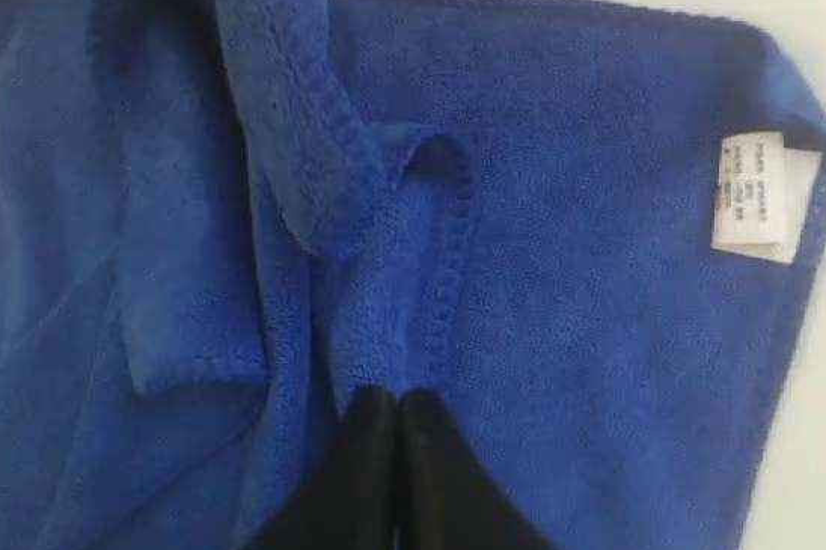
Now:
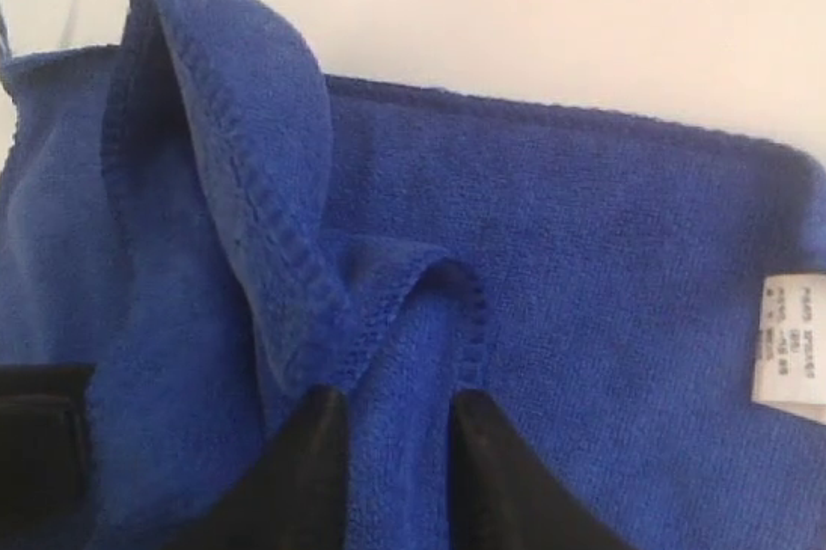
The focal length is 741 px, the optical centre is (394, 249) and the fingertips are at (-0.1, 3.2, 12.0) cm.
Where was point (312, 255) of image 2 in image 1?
[350, 119]
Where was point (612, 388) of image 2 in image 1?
[588, 247]
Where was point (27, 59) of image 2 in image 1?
out of view
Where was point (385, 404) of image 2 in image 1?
[381, 272]
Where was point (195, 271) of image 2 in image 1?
[183, 157]
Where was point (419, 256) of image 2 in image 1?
[414, 133]
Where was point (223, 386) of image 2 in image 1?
[218, 261]
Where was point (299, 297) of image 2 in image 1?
[336, 157]
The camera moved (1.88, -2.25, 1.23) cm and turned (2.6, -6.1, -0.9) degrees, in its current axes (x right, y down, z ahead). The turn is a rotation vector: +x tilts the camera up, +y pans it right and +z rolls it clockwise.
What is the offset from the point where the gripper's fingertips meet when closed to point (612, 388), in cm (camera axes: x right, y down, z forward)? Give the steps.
Match in image 1: (588, 247)
Lens distortion: small
With the camera's turn undone = (588, 247) rotated by (-2.6, 6.1, 0.9) degrees = (675, 285)
Parallax in y = 285 − 388 = -103 px
Pixels from centre = 285 − 249 = 36 px
Depth = (focal length × move down − pixels from centre × move ahead) / parallax = (741 × (-2.25) − 36 × 1.23) / (-103) = (-1667.25 − 44.28) / (-103) = -1711.53 / (-103) = 16.6 cm
Right of the camera = (x − centre x) × depth / focal length = (612 − 394) × 16.6 / 741 = 4.9 cm
Down from the camera = (y − centre y) × depth / focal length = (388 − 249) × 16.6 / 741 = 3.1 cm
From the fingertips = (right, down, depth) − fingertips = (4.9, 3.1, 16.6) − (-0.1, 3.2, 12.0) = (5.0, -0.1, 4.6) cm
Would closing now pinch that exact spot? no
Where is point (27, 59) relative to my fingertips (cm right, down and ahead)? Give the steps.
Match in image 1: out of view, so can't triangulate
Depth by eye ≈ 27.3 cm
Right of the camera ≈ -13.3 cm
Down from the camera ≈ -6.9 cm
From the fingertips = (right, down, depth) − fingertips = (-13.3, -6.9, 27.3) − (-0.1, 3.2, 12.0) = (-13.2, -10.1, 15.3) cm
Would closing now pinch that exact spot? no
